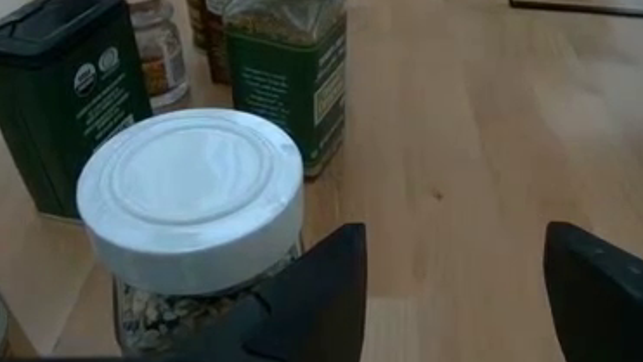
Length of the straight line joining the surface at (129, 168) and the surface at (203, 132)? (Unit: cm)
Best guess: 1.8 centimeters.
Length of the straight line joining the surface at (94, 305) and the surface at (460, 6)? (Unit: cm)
Best guess: 33.6 centimeters.
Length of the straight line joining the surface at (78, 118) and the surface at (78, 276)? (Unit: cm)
Best guess: 6.2 centimeters.
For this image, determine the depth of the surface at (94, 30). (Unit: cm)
About 23.2 centimeters from the camera.
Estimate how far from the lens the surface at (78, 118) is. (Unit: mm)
238 millimeters, roughly.
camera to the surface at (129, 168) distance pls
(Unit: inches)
Roughly 4.8 inches from the viewpoint.
